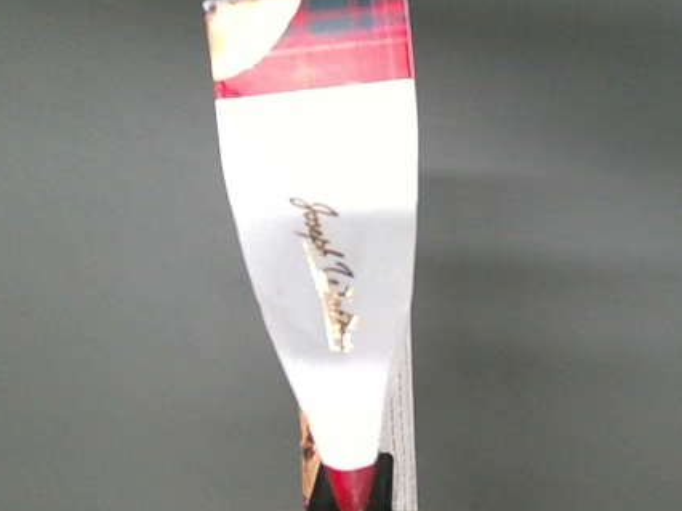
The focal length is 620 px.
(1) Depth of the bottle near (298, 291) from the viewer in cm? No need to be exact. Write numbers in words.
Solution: no bottle in view
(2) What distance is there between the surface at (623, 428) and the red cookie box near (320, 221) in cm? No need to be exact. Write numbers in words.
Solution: thirty-eight centimetres
